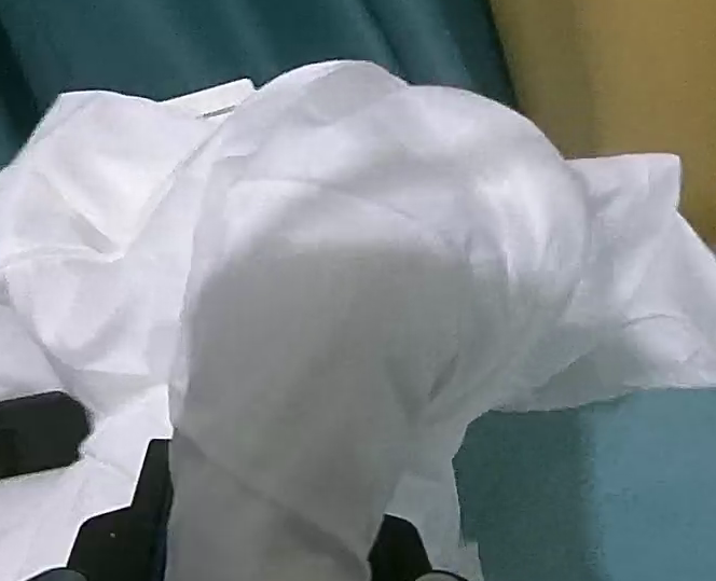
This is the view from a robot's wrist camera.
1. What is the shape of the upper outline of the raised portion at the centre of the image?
It is rounded, curving over like an arch.
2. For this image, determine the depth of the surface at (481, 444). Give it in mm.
It's about 264 millimeters away.
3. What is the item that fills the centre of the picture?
A piece of white fabric.
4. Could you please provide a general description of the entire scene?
A crumpled white cloth spreads across most of the view, with part of it rising towards the camera in shadow. Dark gripper parts are visible along the lower edge. The background consists of teal areas and a yellowish-brown area at the upper right.
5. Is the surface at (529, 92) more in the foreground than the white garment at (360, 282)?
No.
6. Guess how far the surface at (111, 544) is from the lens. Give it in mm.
About 83 millimeters.
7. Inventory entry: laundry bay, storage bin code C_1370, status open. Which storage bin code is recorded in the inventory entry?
The recorded storage bin code is C_1370.
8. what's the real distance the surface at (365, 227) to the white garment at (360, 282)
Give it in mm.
Roughly 10 millimeters.
